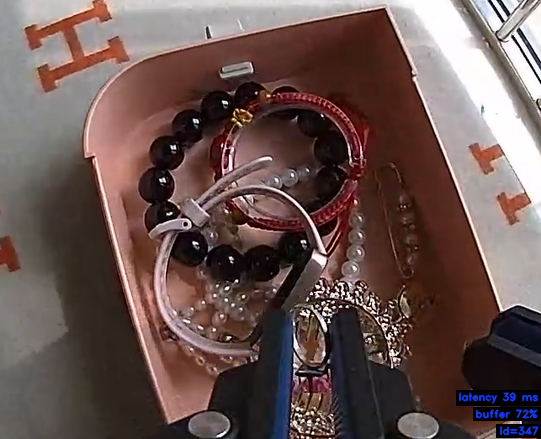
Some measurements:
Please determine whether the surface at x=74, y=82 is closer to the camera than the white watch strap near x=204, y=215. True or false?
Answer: false
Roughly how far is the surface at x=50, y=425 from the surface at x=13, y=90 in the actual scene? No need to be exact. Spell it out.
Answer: six inches
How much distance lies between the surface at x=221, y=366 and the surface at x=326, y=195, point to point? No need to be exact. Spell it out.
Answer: three inches
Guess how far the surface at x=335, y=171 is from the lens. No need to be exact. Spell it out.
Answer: eight inches
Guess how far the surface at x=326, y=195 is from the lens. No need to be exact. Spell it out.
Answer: nine inches
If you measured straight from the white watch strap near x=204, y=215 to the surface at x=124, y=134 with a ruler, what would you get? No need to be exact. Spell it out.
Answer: two inches
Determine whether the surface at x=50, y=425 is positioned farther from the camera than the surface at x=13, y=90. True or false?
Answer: false
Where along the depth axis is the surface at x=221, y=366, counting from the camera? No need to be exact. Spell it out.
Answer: eight inches
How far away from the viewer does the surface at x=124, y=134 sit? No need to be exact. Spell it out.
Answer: eight inches
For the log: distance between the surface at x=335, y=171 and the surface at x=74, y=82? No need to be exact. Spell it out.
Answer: five inches
